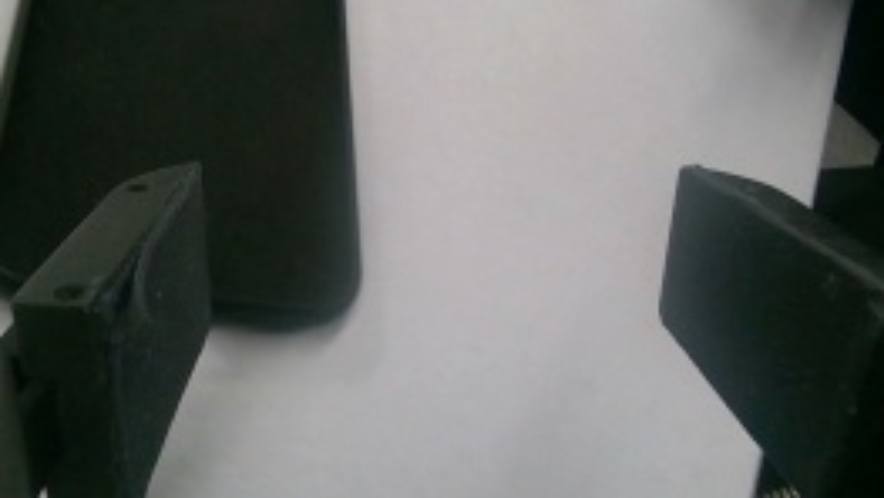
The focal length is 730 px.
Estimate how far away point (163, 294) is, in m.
0.085
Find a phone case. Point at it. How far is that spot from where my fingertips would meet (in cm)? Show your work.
Where the fingertips would meet: at (428, 218), depth ≈ 11.2 cm
Phone case: at (176, 62), depth ≈ 17.9 cm
Ahead = object depth − fingertip depth = 17.9 − 11.2 = 6.7 cm
Right of the fingertips ≈ -5.6 cm
Down from the fingertips ≈ -3.7 cm
Distance = √(ahead² + right² + down²) = √(6.7² + (-5.6)² + (-3.7)²) = 9.5 cm
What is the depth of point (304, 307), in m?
0.158
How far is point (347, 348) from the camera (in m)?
0.163
